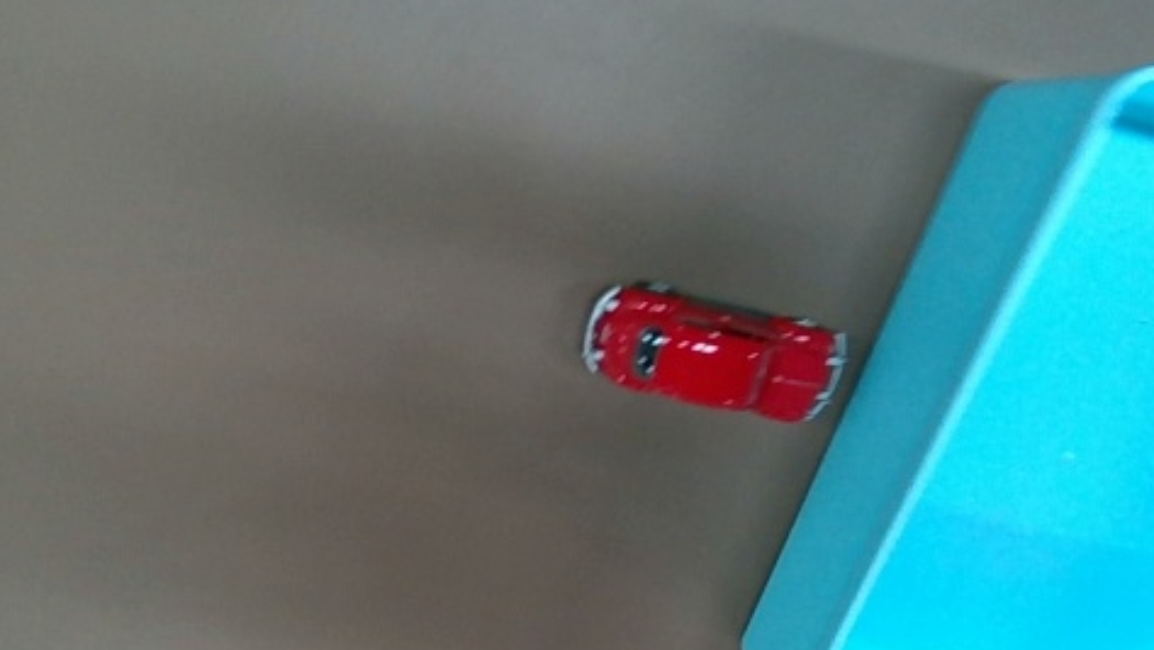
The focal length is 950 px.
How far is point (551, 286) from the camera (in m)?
0.43
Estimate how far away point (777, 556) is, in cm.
48.6
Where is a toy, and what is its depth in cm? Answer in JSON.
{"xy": [712, 354], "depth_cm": 40.7}
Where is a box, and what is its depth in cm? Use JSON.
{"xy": [1040, 585], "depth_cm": 48.5}
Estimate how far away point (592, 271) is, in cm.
42.8
